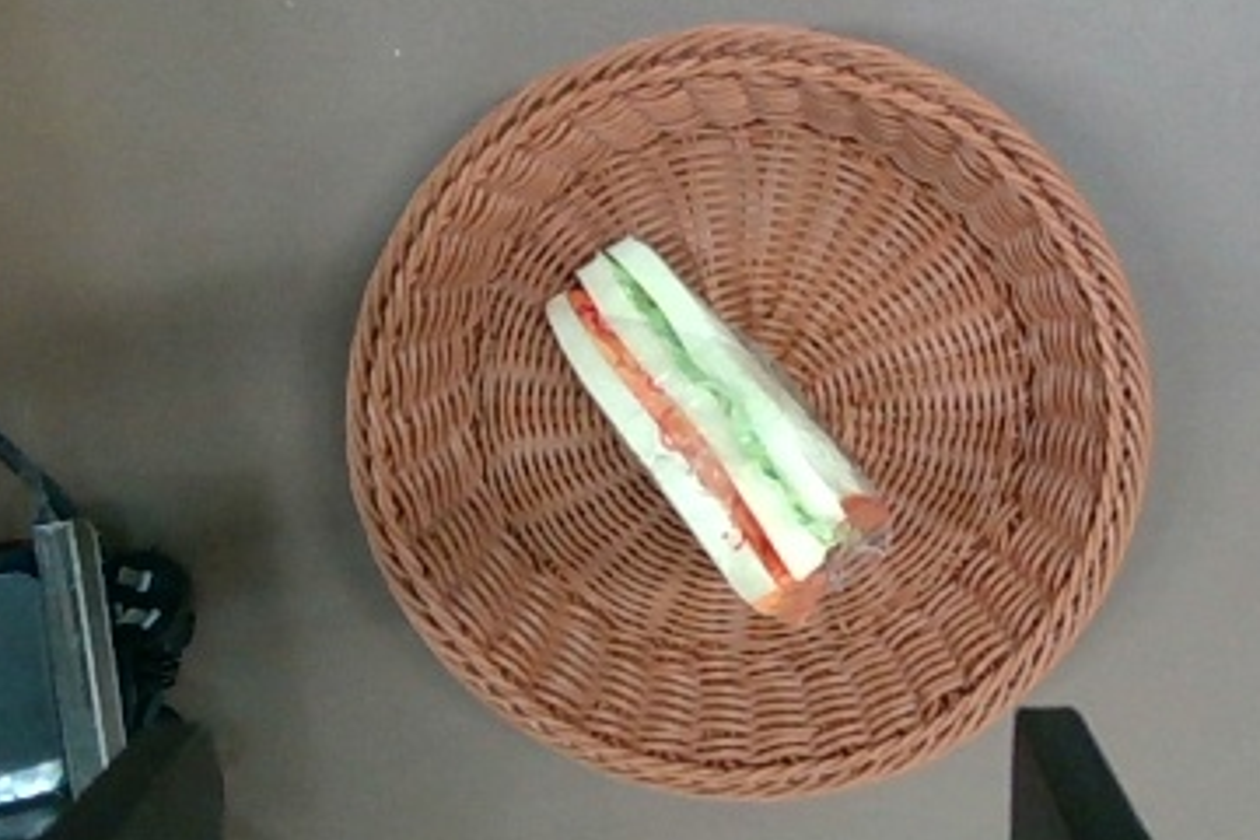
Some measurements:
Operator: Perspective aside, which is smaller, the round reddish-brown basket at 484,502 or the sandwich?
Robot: the sandwich
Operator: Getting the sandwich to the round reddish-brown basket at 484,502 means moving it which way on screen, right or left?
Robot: left
